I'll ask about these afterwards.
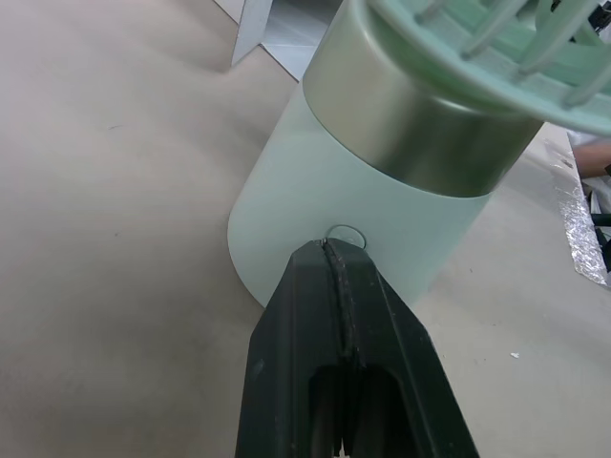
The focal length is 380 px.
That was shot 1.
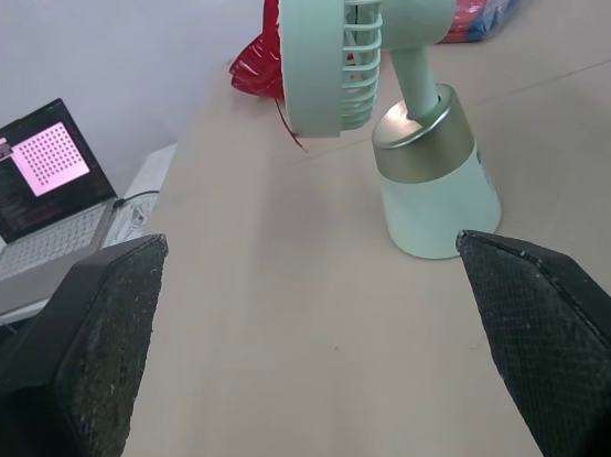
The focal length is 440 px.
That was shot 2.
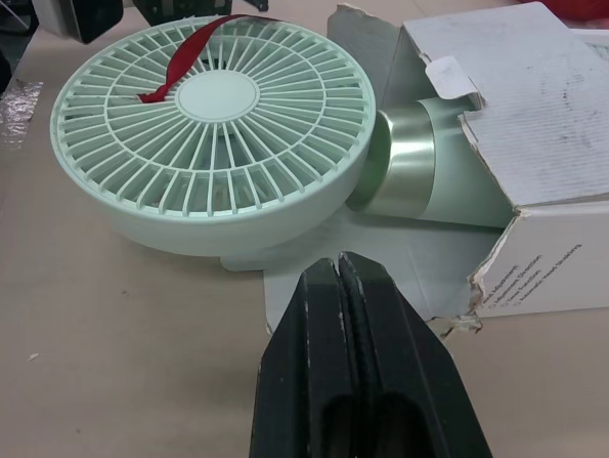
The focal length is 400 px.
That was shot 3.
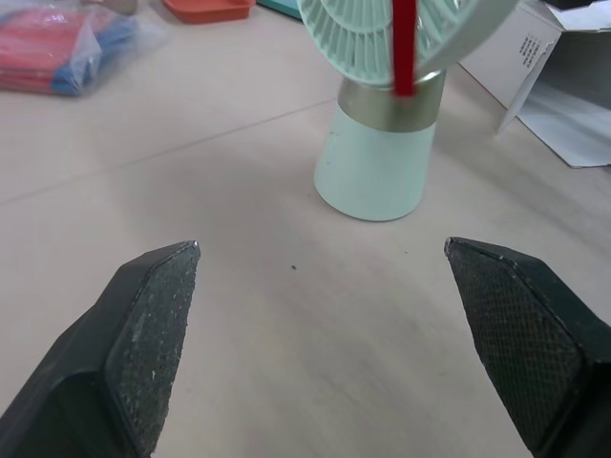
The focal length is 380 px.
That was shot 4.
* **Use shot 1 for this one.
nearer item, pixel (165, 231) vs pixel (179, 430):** Pixel (179, 430)
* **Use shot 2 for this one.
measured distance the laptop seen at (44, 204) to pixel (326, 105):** 32.9 inches
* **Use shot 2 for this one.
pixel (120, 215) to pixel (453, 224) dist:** 26.1 inches
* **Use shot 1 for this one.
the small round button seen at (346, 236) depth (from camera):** 4.0 inches
